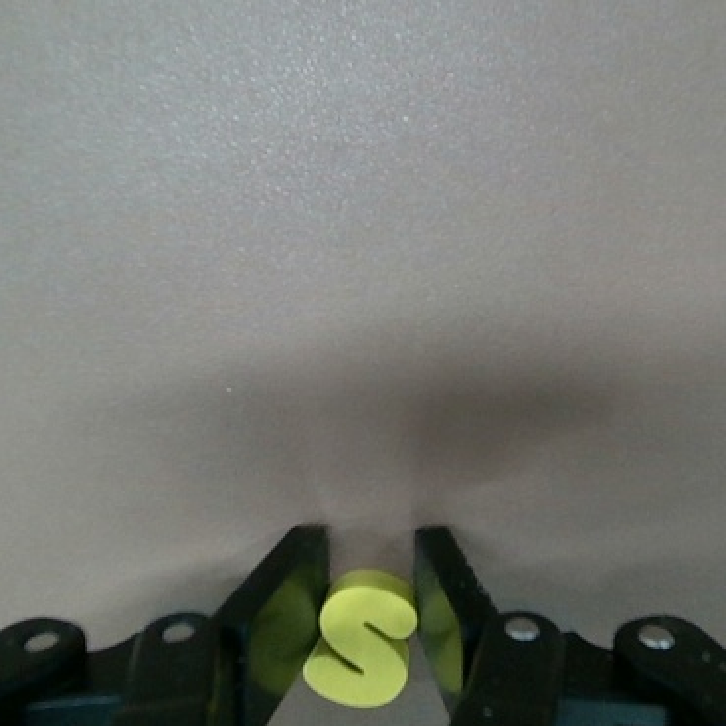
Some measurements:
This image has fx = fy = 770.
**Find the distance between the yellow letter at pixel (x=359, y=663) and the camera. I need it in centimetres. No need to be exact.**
approx. 15 cm

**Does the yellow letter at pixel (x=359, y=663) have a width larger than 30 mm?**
no

